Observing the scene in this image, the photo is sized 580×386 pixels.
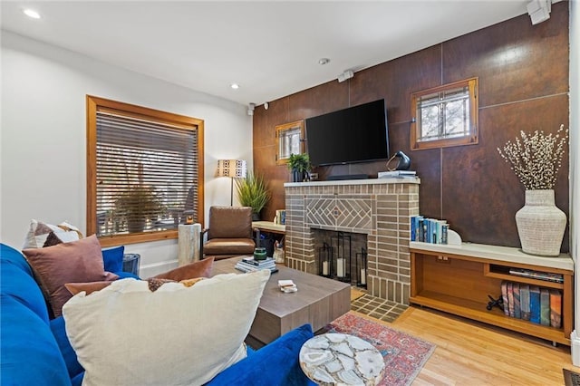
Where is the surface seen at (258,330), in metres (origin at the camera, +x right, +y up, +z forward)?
(-0.20, -0.87, 1.69)

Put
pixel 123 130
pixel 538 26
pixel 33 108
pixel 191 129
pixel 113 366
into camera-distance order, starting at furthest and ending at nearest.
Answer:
pixel 191 129, pixel 123 130, pixel 33 108, pixel 538 26, pixel 113 366

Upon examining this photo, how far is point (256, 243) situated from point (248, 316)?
10.4 feet

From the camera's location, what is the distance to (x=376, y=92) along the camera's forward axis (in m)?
3.35

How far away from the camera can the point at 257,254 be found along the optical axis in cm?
235

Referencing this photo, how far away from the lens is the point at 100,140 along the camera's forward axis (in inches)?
131

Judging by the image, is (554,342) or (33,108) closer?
(554,342)

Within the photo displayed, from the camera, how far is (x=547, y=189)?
2.19 metres

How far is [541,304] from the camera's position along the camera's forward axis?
6.87ft

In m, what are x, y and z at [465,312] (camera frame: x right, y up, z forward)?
(1.57, -1.06, 2.39)

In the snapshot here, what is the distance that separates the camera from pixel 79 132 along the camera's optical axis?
10.3 ft

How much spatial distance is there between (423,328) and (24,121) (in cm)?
436

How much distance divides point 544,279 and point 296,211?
2573mm

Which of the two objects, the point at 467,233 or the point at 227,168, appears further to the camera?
the point at 227,168

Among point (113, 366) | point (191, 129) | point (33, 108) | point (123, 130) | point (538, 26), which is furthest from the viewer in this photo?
point (191, 129)

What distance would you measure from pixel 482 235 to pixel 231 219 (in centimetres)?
311

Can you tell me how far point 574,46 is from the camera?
2025 mm

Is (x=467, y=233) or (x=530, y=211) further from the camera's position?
(x=467, y=233)

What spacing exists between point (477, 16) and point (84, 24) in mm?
3672

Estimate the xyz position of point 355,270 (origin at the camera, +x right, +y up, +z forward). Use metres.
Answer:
(0.85, -1.01, 3.48)

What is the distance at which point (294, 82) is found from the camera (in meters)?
3.92

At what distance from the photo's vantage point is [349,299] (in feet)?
6.73

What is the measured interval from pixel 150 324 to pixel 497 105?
10.4 ft
